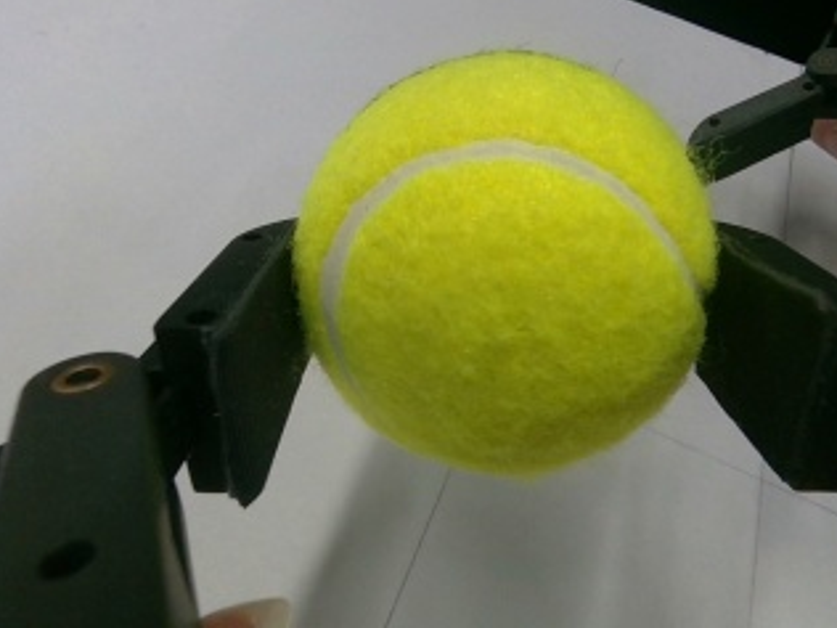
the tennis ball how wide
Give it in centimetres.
about 5.9 centimeters
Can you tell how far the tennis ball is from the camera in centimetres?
about 7.2 centimeters
